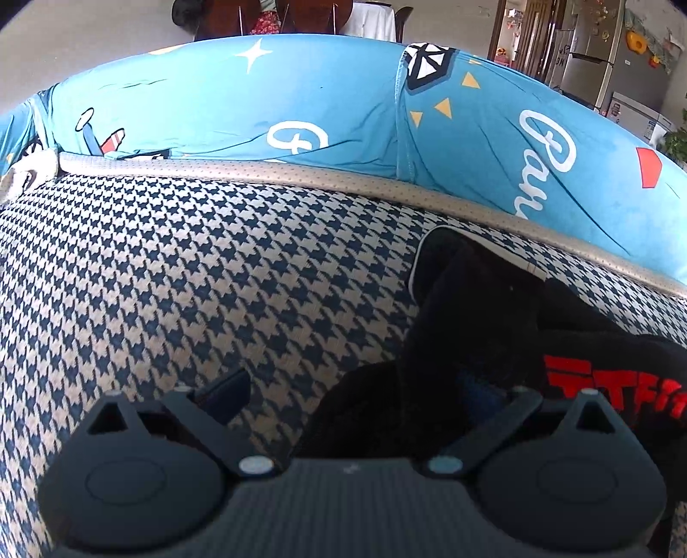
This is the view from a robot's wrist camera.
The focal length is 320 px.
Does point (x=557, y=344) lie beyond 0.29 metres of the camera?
No.
